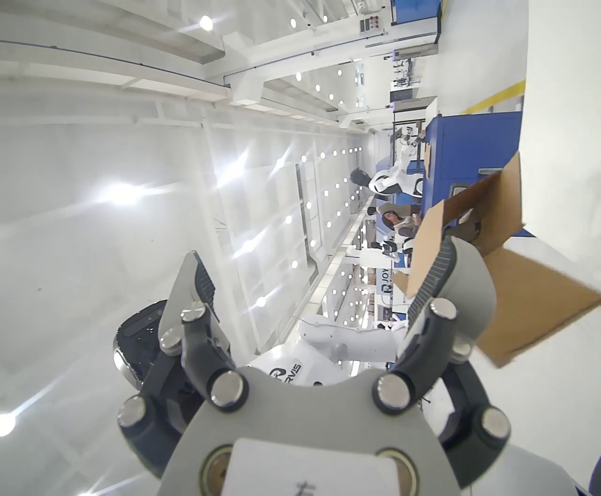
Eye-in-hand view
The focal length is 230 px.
(1) The ceiling at column 117, row 141 is how far from the camera, in cm? Roughly is fine. Write numbers in words. Don't guess: give 'NOT_FOUND' if it isn't shown.
Solution: Three hundred twenty-nine centimetres.
